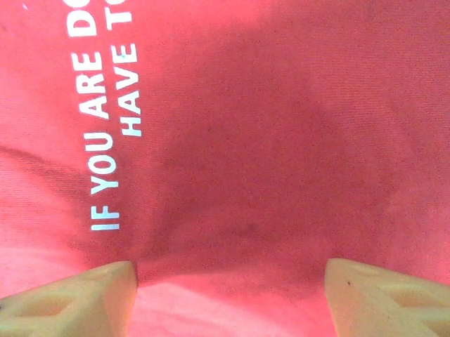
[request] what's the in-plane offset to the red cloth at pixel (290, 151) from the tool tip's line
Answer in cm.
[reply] right 2.0; up 3.8
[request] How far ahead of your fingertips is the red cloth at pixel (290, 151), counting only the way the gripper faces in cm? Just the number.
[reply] 1.5
